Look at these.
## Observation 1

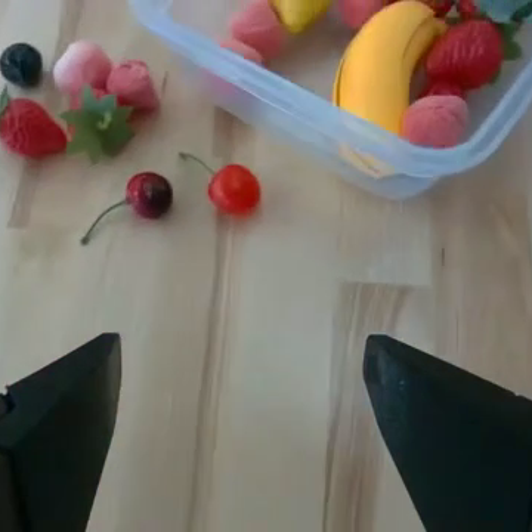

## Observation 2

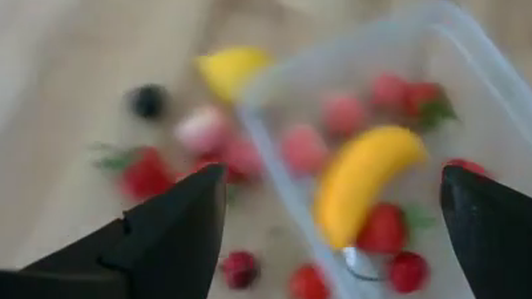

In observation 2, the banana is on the right.
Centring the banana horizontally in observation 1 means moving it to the left.
